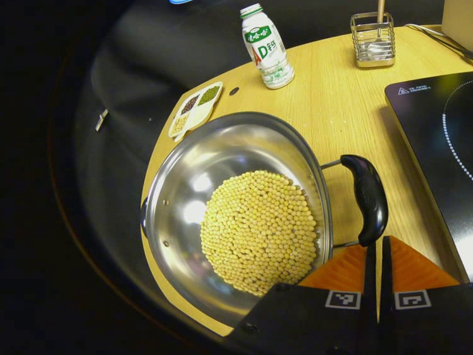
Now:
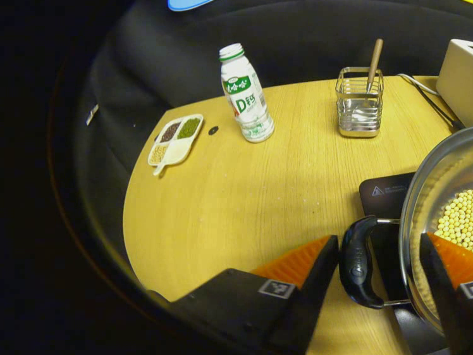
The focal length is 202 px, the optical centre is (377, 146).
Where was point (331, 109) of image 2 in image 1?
[346, 53]
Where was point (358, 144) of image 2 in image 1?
[377, 73]
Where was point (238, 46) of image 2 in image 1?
[257, 5]
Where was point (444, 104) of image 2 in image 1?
[452, 41]
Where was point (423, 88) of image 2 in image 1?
[430, 32]
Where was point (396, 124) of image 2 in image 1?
[410, 56]
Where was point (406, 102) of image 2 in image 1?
[416, 42]
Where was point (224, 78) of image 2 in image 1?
[246, 30]
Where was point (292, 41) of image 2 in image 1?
[299, 9]
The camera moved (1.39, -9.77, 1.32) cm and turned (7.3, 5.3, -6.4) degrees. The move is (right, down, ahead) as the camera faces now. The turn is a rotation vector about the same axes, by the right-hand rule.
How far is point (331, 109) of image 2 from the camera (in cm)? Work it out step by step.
Match in image 1: (346, 53)
Lens distortion: too large to triangulate
Depth ≈ 40.5 cm
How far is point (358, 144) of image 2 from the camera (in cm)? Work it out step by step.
Match in image 1: (377, 73)
Lens distortion: too large to triangulate
Depth ≈ 33.9 cm
